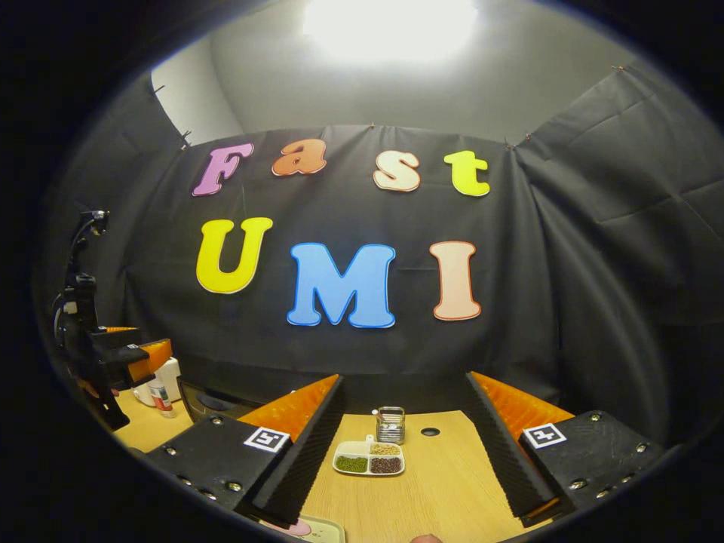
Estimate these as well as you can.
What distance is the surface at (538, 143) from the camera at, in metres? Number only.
0.782

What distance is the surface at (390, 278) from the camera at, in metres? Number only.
0.873

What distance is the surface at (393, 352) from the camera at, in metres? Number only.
0.798

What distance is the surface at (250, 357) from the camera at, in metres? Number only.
0.811

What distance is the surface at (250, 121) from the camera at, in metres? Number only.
2.188

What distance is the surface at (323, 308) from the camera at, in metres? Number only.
0.849

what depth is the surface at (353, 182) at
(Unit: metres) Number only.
0.989

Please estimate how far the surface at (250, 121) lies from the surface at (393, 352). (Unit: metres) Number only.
3.193

